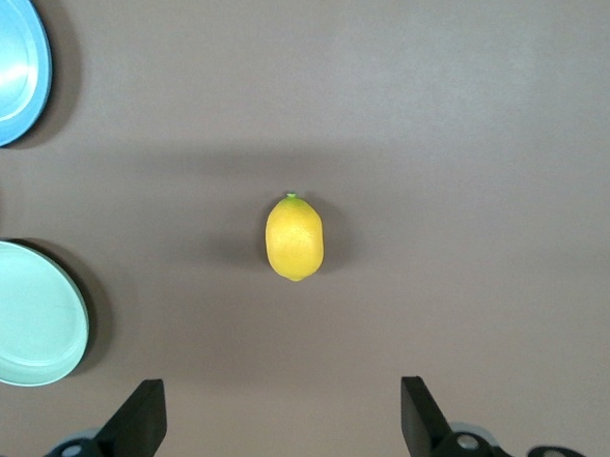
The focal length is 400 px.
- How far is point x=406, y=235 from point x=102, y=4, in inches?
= 15.7
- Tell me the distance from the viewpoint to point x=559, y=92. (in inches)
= 15.3
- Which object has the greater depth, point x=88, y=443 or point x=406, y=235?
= point x=406, y=235
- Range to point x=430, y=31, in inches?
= 15.3
